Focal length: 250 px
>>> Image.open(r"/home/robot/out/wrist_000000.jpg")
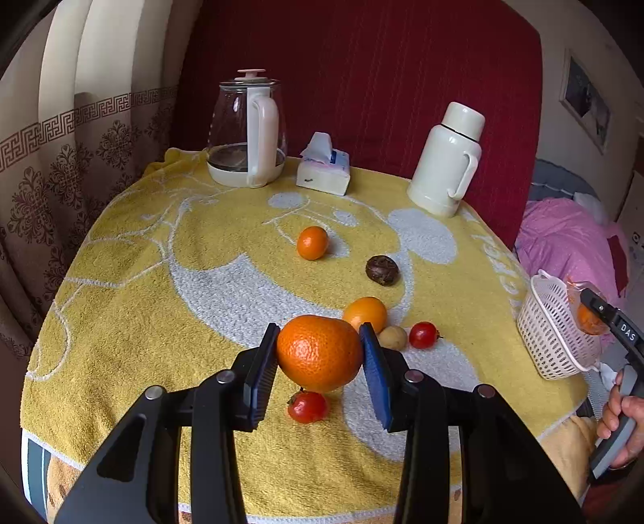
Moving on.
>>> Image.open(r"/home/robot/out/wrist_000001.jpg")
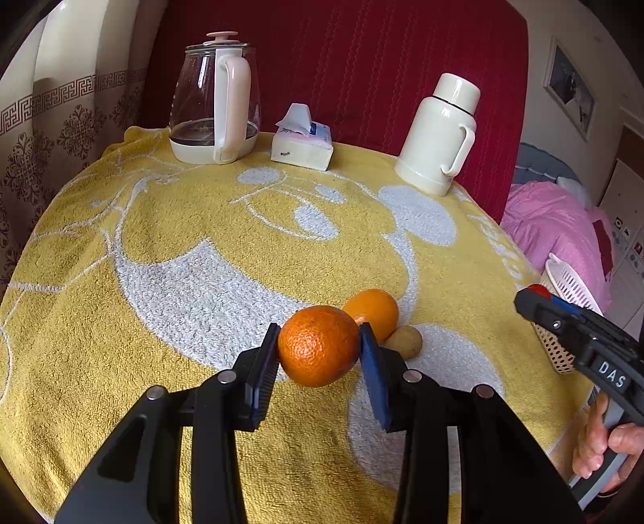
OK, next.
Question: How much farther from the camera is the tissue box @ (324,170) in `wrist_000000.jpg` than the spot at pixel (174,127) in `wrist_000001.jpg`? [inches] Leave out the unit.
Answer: 4.8

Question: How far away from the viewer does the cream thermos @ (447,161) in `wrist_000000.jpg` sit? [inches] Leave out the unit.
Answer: 16.1

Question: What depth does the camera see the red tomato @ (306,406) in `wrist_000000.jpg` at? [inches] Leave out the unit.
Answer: 6.0

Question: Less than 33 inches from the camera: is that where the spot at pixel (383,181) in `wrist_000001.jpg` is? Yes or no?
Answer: yes

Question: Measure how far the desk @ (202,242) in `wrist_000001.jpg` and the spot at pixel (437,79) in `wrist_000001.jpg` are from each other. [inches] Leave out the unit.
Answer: 42.7

